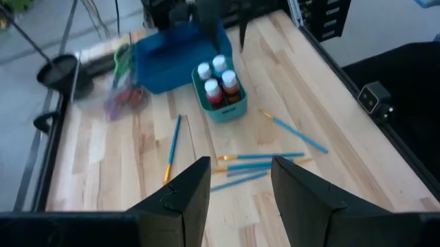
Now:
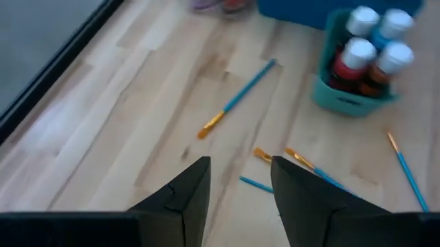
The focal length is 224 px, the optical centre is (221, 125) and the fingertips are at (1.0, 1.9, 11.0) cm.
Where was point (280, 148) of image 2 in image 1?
[214, 160]
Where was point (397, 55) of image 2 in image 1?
[229, 77]
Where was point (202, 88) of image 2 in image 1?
[148, 160]
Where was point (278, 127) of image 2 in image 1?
[205, 150]
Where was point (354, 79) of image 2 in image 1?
[221, 99]
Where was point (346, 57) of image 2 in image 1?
[208, 92]
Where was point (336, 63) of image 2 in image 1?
[207, 97]
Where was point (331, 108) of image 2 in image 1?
[225, 120]
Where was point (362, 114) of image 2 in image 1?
[243, 111]
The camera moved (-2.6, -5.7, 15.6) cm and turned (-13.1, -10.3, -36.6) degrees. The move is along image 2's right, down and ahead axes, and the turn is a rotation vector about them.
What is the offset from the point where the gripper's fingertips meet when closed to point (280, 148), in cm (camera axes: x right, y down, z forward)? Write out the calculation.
In image 1: (214, 160)
Lens distortion: small
Corrected for the turn = (214, 160) rotated by (13.1, 10.3, 36.6) degrees = (248, 113)
Disparity in y = 113 − 148 = -35 px
Pixels from centre = 113 − 125 = -12 px
Depth = (focal length × move down − pixels from centre × move ahead) ÷ disparity = (224 × (-5.7) − (-12) × 15.6) ÷ (-35) = (-1276.8 − (-187.2)) ÷ (-35) = -1089.6 ÷ (-35) = 31.1 cm
Right of the camera = (x − centre x) × depth ÷ focal length = (280 − 221) × 31.1 ÷ 224 = 8.2 cm
Down from the camera = (y − centre y) × depth ÷ focal length = (148 − 125) × 31.1 ÷ 224 = 3.2 cm
Offset = (right, down, depth) − fingertips = (8.2, 3.2, 31.1) − (1.0, 1.9, 11.0) = (7.2, 1.3, 20.1) cm
Between the fingers? no
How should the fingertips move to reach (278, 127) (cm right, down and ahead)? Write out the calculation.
In image 1: (205, 150)
Lens distortion: small
Corrected for the turn = (205, 150) rotated by (13.1, 10.3, 36.6) degrees = (247, 100)
Disparity in x = 247 − 278 = -31 px
Pixels from centre = 247 − 221 = 26 px
Depth = (focal length × move right − pixels from centre × move ahead) ÷ disparity = (224 × (-2.6) − 26 × 15.6) ÷ (-31) = (-582.4 − 405.6) ÷ (-31) = -988 ÷ (-31) = 31.9 cm
Right of the camera = (x − centre x) × depth ÷ focal length = (278 − 221) × 31.9 ÷ 224 = 8.1 cm
Down from the camera = (y − centre y) × depth ÷ focal length = (127 − 125) × 31.9 ÷ 224 = 0.3 cm
Offset = (right, down, depth) − fingertips = (8.1, 0.3, 31.9) − (1.0, 1.9, 11.0) = (7.1, -1.6, 20.9) cm
Between the fingers? no
